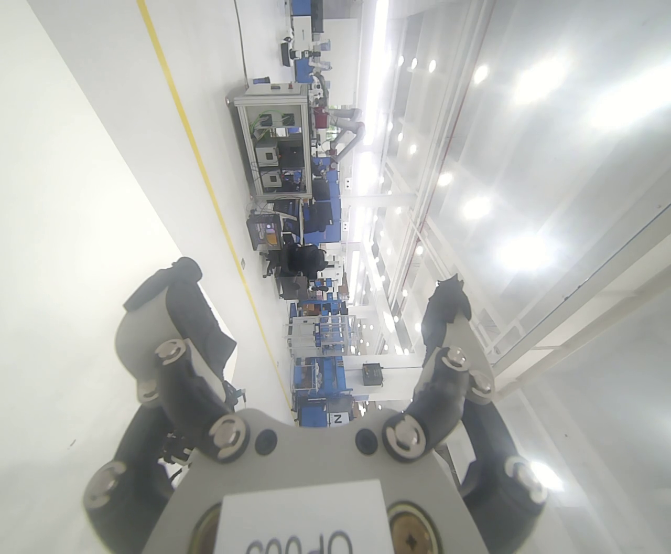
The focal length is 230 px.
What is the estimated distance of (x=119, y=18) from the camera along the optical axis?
4.045ft

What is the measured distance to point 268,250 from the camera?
4.10 meters

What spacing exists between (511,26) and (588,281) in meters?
4.71

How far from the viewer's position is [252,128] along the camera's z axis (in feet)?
9.52

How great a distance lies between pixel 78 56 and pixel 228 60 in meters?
2.24

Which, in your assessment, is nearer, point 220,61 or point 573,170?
point 220,61

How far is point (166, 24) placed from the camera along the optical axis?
63.72 inches

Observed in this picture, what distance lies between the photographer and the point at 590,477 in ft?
12.19

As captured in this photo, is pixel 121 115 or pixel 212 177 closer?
pixel 121 115

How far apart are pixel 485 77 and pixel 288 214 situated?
5.15 metres

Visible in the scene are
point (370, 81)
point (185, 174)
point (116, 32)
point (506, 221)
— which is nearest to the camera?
point (116, 32)

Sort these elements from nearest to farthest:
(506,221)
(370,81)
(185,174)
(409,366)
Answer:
1. (185,174)
2. (506,221)
3. (370,81)
4. (409,366)

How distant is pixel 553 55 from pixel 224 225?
5.56 m

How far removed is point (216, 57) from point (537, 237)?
5.32 metres

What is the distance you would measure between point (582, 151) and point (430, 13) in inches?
203.89

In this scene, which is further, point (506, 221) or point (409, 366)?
point (409, 366)

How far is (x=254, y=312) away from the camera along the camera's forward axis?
11.436 ft

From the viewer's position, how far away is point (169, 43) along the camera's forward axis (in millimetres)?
1648

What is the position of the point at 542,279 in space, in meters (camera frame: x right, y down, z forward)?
(3.817, 0.080, 4.068)

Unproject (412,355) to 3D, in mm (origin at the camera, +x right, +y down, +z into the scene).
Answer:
(2927, 2603, 7593)

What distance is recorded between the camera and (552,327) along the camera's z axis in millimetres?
4264

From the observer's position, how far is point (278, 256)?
4178mm

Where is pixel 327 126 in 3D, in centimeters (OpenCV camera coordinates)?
(6.4, -205.9, 324.4)
